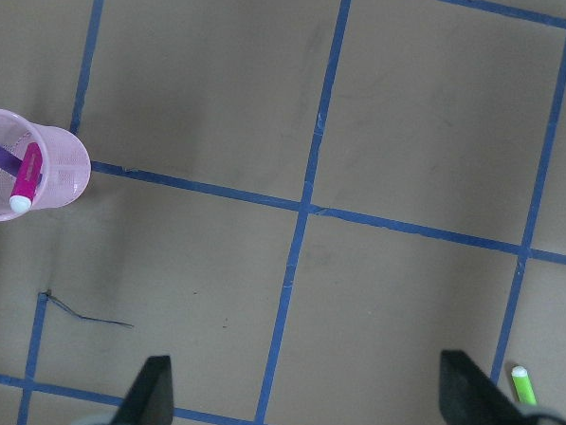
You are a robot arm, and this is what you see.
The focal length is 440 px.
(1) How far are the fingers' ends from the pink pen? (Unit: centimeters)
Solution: 27.6
